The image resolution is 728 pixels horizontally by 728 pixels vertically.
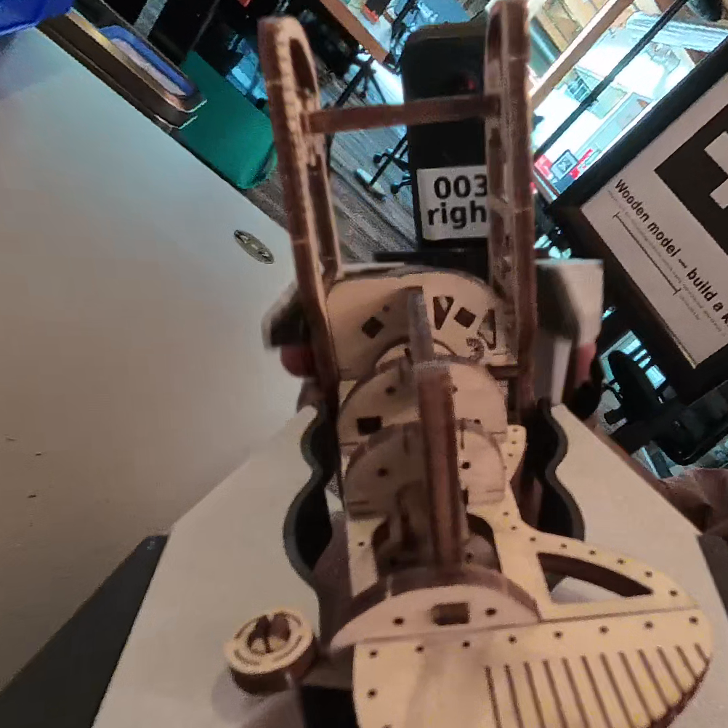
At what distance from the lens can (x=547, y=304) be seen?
0.133 metres

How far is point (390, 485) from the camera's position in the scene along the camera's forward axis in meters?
0.090

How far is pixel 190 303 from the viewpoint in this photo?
387 millimetres

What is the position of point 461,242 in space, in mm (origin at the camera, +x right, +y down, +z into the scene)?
(47, -52, 273)

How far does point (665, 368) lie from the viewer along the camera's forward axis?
463 mm

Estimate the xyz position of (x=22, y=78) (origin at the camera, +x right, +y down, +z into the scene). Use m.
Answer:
(-0.211, -0.174, 0.449)

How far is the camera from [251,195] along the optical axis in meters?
2.424

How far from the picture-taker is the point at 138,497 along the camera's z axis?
9.95 inches

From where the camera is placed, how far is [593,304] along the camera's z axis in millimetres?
143

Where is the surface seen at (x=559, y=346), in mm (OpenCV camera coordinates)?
(45, -3, 131)

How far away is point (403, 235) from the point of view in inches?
147.42

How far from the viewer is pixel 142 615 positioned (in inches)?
3.10
